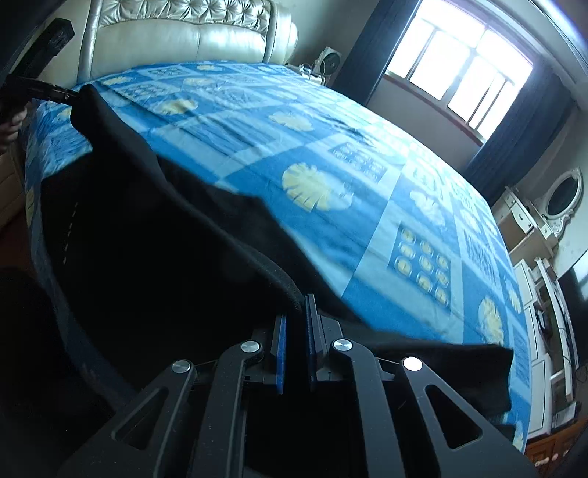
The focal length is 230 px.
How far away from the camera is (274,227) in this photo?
25.6cm

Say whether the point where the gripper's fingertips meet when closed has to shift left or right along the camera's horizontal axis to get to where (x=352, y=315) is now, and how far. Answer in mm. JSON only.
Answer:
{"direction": "right", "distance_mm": 58}

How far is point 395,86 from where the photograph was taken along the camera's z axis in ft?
6.98

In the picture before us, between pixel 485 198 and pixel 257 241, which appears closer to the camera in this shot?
pixel 257 241

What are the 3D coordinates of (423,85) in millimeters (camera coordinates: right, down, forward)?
(1640, -2102, 2029)

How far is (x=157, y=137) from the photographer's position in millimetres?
314

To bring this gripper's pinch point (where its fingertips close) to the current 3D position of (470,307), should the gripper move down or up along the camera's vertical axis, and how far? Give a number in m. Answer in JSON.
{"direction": "down", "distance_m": 0.081}

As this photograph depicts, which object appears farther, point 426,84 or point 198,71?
point 426,84

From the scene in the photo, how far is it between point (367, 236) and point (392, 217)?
10.8 centimetres

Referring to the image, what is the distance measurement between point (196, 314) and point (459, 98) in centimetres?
341.2

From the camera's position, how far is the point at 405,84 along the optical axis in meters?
2.08

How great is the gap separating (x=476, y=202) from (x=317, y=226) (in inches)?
44.81

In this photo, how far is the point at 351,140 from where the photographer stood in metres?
0.61

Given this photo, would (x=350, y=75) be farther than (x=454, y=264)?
Yes

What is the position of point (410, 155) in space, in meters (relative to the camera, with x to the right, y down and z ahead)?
(0.483, -0.388, 0.819)

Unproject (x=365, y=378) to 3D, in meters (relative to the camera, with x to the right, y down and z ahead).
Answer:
(0.019, 0.037, 0.053)

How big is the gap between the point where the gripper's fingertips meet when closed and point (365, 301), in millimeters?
150

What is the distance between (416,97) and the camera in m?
2.09

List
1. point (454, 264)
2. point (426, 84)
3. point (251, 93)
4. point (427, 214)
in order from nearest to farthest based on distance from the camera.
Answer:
point (454, 264) → point (427, 214) → point (251, 93) → point (426, 84)

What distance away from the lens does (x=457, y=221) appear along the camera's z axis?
567 mm

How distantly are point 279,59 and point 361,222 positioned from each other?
171.2 cm

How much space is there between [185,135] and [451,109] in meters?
3.20

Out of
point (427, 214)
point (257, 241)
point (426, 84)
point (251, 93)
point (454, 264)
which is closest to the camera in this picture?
point (257, 241)

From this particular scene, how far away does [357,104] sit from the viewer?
1216 millimetres

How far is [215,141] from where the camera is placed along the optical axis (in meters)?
0.36

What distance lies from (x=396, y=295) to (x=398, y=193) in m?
0.31

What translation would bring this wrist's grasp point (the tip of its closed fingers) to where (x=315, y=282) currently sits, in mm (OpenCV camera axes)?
(17, 0, 97)
